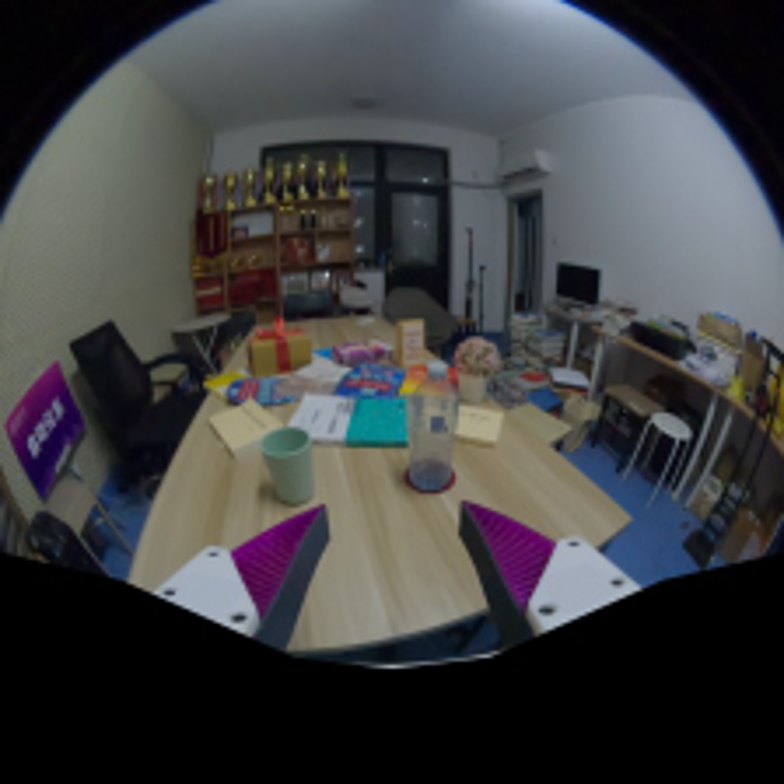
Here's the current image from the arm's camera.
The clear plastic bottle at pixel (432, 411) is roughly 69 millimeters across.
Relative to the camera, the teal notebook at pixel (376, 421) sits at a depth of 669 millimeters.
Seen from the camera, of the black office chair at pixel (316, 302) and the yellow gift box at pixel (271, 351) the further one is the black office chair.
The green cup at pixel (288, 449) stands 101 millimeters high.
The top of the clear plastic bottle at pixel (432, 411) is 194 millimeters above the table.
